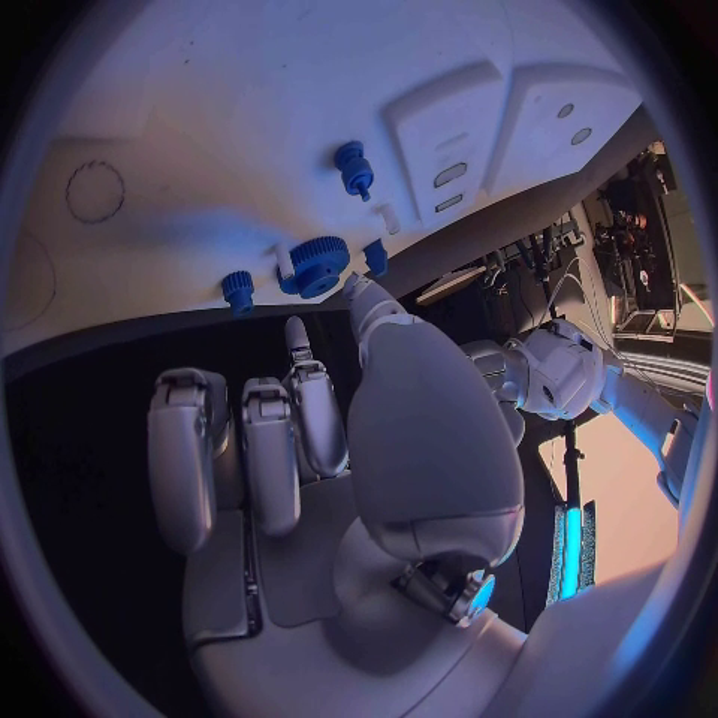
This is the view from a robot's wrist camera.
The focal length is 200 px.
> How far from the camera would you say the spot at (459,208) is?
14.5 centimeters
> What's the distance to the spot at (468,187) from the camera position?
11.5 centimeters
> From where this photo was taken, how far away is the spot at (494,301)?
183.1 centimeters
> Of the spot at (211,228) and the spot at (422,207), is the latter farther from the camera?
Yep
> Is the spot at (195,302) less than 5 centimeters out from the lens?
Nope
